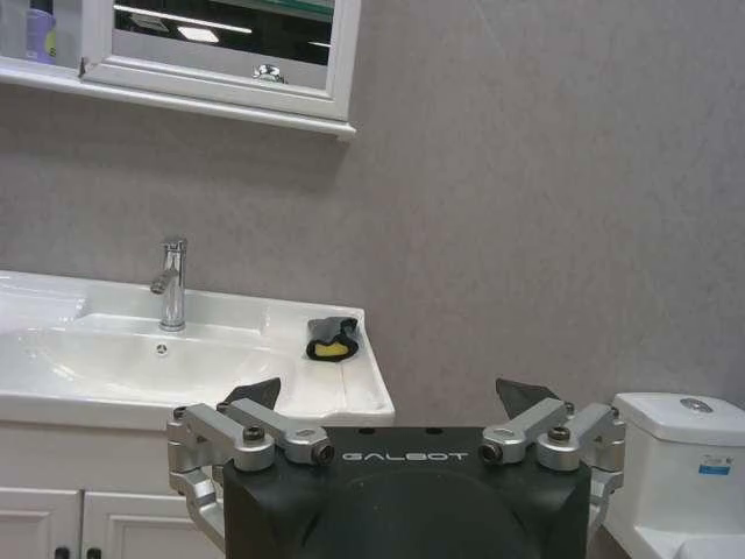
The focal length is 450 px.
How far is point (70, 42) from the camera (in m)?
0.877
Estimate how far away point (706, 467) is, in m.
0.996
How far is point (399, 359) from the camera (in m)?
1.081
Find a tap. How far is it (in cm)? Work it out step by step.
Location: (175, 320)
Edges: (166, 331), (169, 238)
Apparent size = sqrt((169 - 166)^2 + (331 - 238)^2) = 93 px
Physical size: about 19.3 cm
Distance from the camera = focal length * physical size / apparent size = 450 * 19.3 / 93 = 93.4 cm
